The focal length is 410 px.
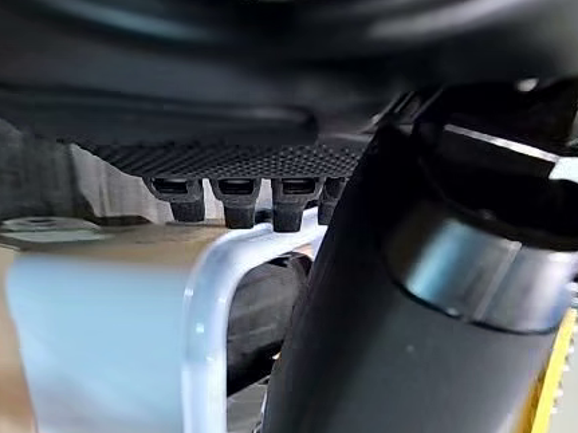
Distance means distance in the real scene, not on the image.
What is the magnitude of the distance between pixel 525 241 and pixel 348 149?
1.66 inches

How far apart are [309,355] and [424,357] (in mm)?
18

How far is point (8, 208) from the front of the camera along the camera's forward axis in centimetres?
52.9

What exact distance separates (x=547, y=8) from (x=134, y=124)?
5.1cm

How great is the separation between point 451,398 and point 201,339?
0.847 ft

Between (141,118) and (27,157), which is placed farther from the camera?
(27,157)

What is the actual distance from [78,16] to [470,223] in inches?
1.94

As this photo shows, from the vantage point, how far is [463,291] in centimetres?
5.0

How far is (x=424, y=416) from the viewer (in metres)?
0.06

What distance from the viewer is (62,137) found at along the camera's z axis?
0.220ft

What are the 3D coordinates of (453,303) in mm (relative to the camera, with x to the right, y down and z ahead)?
(20, 11, 50)

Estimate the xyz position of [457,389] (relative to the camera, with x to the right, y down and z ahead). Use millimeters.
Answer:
(23, 24, 55)

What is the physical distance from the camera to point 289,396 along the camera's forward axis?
0.219 ft

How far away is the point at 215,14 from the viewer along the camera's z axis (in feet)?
0.15

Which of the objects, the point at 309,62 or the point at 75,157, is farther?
the point at 75,157

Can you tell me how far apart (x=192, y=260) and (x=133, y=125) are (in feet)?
0.78

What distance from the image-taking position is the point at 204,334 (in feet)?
0.95

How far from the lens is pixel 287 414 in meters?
0.07

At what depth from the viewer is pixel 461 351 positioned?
0.174ft

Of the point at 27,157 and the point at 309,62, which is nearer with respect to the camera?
the point at 309,62

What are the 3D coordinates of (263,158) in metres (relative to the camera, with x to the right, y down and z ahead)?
(-0.006, -0.012, 0.088)
